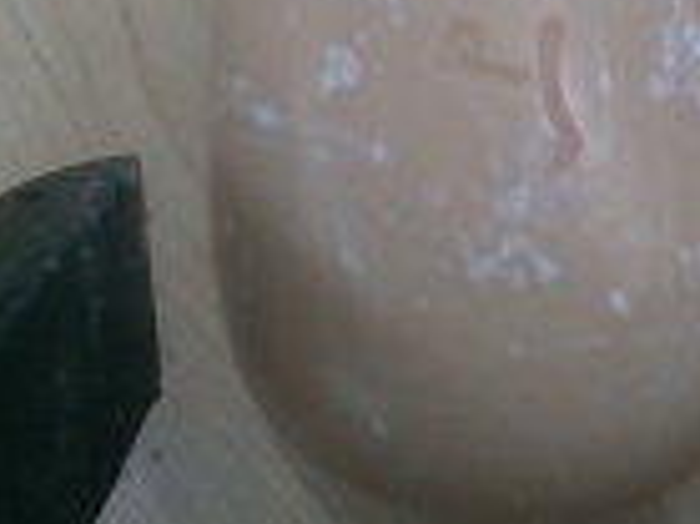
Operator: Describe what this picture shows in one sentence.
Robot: A blurry close-up shows a shiny, brownish-pink rounded object with whitish specks on a pale wood-grain surface, with a dark angular piece at the left edge.
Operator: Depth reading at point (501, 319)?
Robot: approximately 3.6 inches
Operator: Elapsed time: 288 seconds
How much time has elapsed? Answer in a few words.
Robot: 288 seconds
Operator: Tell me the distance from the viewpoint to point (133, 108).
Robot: approximately 4.9 inches
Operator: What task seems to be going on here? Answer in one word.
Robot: Unclear
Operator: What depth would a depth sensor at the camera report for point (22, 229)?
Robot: approximately 3.3 inches
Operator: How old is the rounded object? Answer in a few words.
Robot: Can't tell from the photo
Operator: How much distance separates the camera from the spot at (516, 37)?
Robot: approximately 3.6 inches
